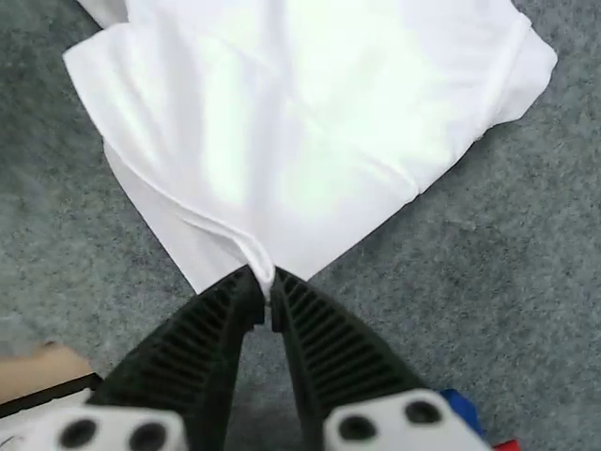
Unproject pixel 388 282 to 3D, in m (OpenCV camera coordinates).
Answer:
(0.051, 0.034, 0.235)

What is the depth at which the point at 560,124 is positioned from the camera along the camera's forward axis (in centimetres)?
24.0

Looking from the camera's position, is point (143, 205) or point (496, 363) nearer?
point (143, 205)

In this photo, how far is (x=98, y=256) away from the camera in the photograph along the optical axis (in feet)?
0.677

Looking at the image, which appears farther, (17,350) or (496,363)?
(496,363)

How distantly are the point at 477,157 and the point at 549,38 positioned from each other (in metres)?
0.074

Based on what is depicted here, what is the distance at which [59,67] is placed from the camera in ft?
0.635

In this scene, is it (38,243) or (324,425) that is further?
(38,243)

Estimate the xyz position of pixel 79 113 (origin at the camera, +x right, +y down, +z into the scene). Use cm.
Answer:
(-10.0, -4.9, 19.8)

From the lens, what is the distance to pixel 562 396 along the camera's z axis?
0.886ft

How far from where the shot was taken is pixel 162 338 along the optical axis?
99 mm

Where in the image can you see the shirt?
[310, 123]

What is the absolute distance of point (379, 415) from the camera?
76 mm

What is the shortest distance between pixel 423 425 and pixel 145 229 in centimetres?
16.7

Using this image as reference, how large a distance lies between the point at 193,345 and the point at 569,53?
9.88 inches

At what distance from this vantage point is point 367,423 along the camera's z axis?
7.5 cm

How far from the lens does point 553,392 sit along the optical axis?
26.8cm

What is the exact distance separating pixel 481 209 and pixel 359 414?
0.627ft
